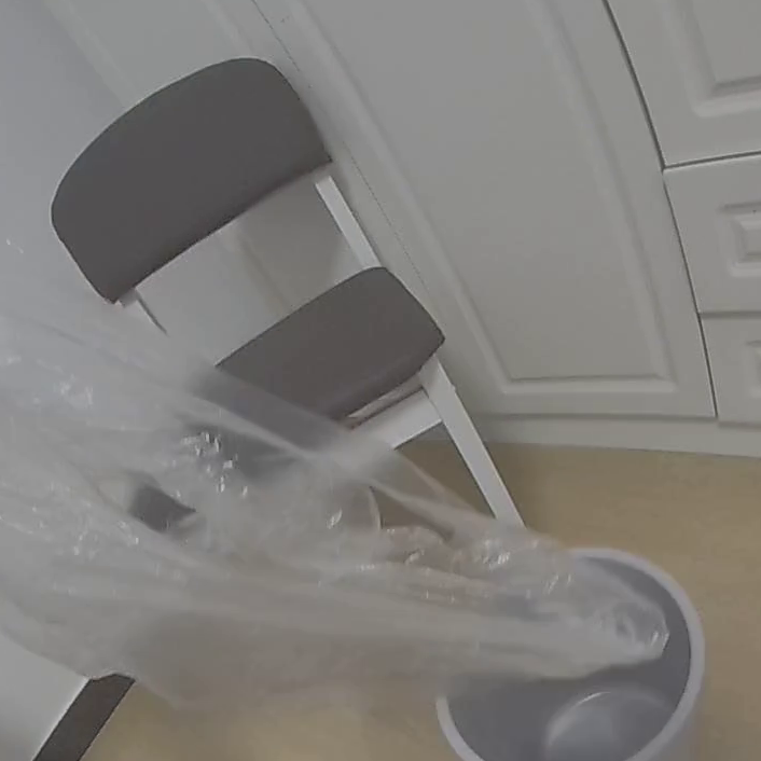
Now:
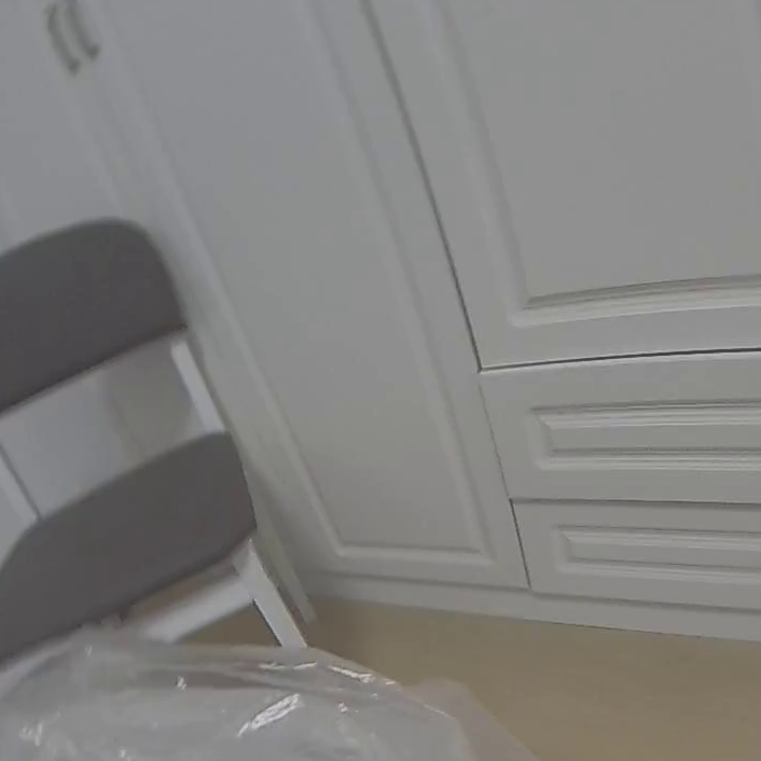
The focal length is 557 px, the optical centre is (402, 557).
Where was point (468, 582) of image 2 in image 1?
[647, 414]
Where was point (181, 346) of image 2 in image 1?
[326, 182]
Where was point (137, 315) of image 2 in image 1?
[279, 151]
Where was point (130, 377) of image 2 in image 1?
[270, 229]
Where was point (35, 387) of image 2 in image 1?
[179, 240]
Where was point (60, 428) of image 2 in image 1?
[199, 299]
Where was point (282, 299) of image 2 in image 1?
[436, 113]
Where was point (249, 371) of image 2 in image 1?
[402, 199]
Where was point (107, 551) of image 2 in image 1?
[280, 383]
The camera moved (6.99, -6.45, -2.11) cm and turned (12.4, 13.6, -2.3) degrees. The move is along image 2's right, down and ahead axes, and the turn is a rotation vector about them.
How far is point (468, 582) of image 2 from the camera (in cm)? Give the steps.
In image 1: (647, 414)
Lens distortion: too large to triangulate
Depth by eye: about 90.7 cm
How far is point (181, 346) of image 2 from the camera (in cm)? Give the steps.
In image 1: (326, 182)
Lens distortion: too large to triangulate
Depth by eye: about 76.2 cm
